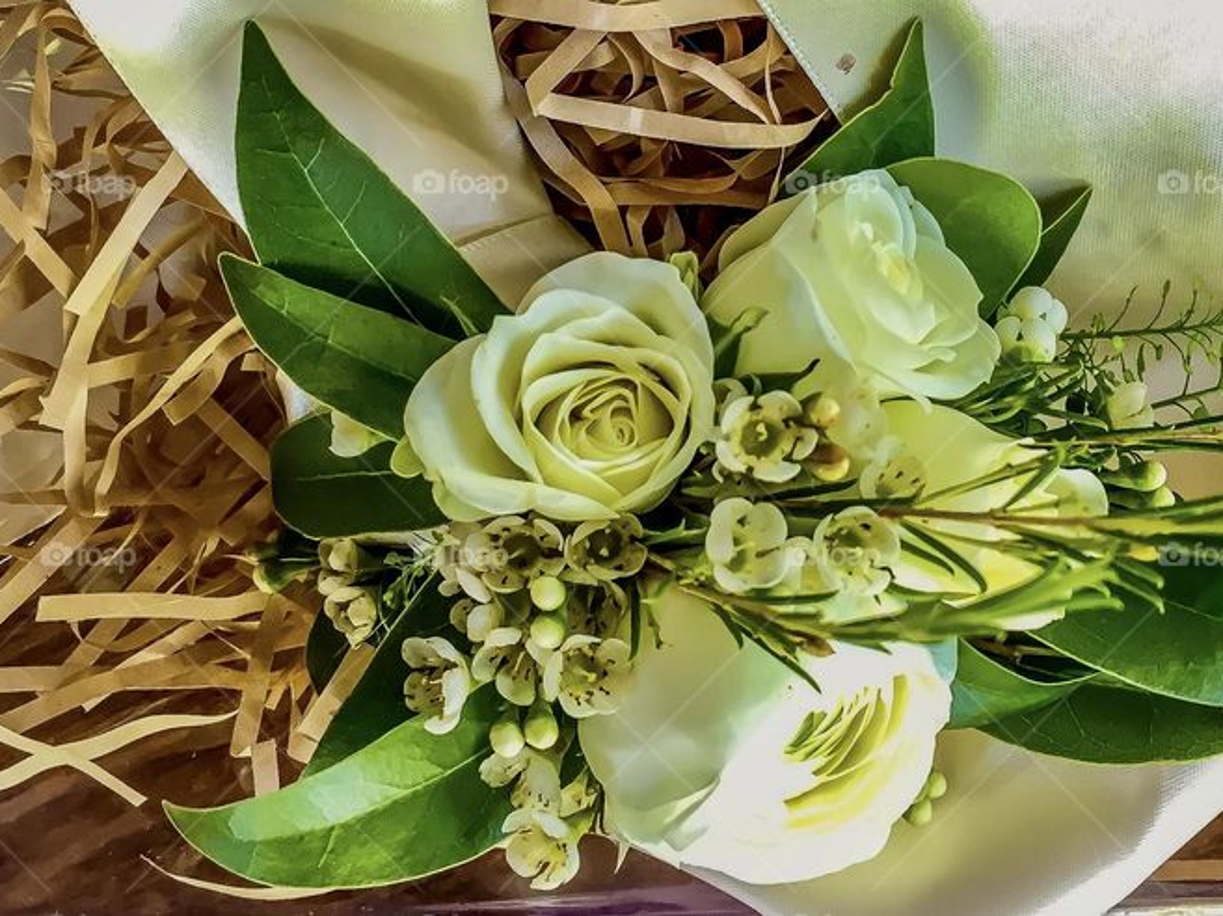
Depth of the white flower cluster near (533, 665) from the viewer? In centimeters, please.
24.9 centimetres.
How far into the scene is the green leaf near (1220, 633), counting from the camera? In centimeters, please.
27.5 centimetres.
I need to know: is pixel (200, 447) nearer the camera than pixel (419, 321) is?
No.
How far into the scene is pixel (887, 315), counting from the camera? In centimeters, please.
23.9 centimetres.
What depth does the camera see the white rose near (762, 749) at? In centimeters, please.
24.1 centimetres.
